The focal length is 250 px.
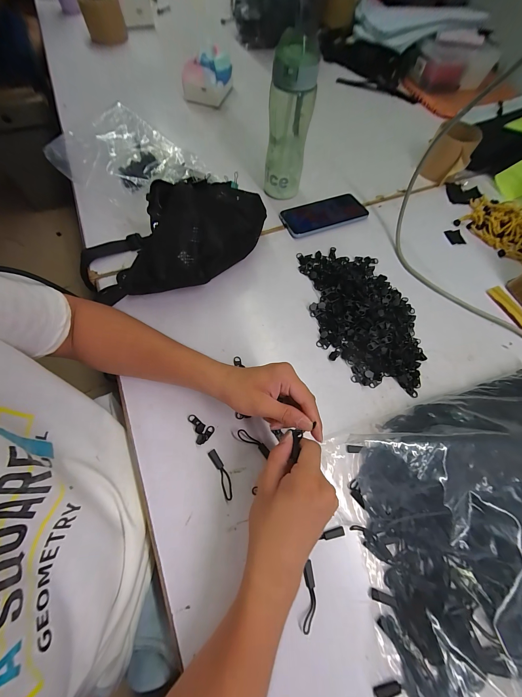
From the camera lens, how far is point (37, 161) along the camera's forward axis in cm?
128.9

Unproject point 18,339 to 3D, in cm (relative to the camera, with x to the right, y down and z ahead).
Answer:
(-22.4, -0.9, 23.3)

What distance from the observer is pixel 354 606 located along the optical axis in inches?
10.60

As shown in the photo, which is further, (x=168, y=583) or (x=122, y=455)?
(x=122, y=455)

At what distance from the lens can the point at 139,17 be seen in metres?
0.71

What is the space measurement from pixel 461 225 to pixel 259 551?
64.0 centimetres

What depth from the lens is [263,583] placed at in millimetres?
203

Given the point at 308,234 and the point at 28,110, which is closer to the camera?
the point at 308,234

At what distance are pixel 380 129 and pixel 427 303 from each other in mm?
604

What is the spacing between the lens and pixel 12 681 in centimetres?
16.5

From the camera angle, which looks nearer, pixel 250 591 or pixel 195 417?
pixel 250 591

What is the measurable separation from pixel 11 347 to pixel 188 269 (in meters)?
0.20

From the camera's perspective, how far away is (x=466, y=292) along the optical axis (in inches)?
17.53

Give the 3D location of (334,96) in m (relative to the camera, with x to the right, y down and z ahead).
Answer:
(0.195, -0.670, 0.672)

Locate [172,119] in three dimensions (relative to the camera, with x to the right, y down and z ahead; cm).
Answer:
(-26.1, -67.5, 74.4)

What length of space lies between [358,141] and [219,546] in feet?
3.07

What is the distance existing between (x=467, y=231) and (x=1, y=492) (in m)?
0.75

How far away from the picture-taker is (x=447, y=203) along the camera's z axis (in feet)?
1.70

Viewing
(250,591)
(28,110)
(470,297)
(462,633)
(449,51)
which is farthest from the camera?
(28,110)

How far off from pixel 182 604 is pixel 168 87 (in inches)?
42.10

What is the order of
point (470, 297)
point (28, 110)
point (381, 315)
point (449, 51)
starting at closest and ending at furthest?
1. point (381, 315)
2. point (470, 297)
3. point (449, 51)
4. point (28, 110)

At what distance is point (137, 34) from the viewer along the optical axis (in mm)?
716

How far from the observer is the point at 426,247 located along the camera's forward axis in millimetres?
473
